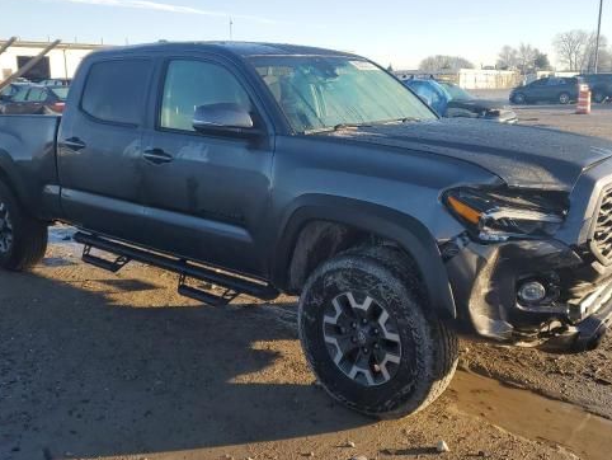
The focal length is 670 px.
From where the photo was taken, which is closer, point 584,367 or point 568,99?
point 584,367

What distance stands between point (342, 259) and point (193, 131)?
142 centimetres

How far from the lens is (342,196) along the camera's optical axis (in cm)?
348

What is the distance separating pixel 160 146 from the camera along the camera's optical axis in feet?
14.5

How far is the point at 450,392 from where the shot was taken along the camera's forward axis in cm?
395

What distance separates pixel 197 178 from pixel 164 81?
33.3 inches

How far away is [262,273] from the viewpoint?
4.05m

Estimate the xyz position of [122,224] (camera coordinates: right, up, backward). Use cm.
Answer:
(-133, 4, -485)

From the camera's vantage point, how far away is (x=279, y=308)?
533 centimetres

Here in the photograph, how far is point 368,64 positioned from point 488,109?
39.9 feet

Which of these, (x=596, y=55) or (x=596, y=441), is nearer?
(x=596, y=441)

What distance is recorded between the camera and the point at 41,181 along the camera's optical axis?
5.48 meters

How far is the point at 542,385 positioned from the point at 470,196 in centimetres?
150

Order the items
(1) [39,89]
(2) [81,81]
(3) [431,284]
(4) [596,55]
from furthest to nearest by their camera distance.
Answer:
(4) [596,55]
(1) [39,89]
(2) [81,81]
(3) [431,284]

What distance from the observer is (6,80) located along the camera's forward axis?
12.4m

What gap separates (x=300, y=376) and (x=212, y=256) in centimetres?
93

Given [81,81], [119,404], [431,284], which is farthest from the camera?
[81,81]

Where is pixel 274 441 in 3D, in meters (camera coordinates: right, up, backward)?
(-0.16, -1.07, -3.40)

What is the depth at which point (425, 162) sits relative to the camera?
10.9 feet

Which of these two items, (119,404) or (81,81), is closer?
(119,404)

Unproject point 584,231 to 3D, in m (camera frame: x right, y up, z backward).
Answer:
(1.28, -0.01, -3.10)

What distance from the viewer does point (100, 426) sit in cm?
354

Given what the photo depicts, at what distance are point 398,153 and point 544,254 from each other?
2.86 feet
